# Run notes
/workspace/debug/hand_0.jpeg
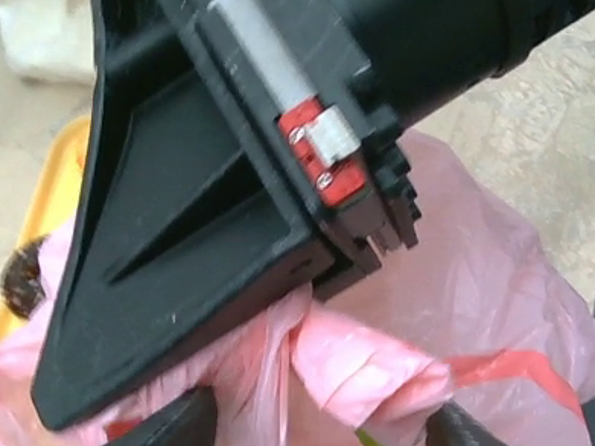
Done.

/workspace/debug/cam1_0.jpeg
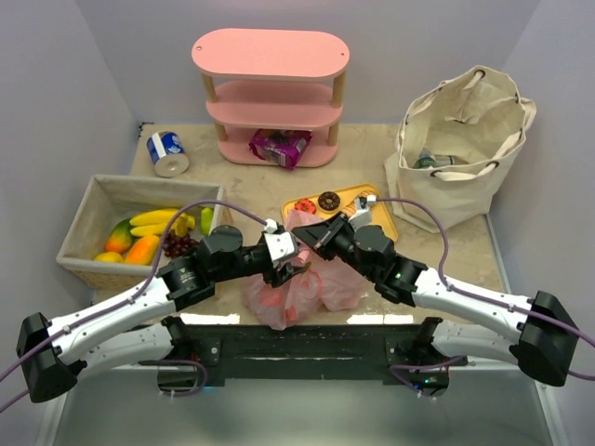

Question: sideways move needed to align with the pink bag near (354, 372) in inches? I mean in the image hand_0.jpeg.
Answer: right by 0.4

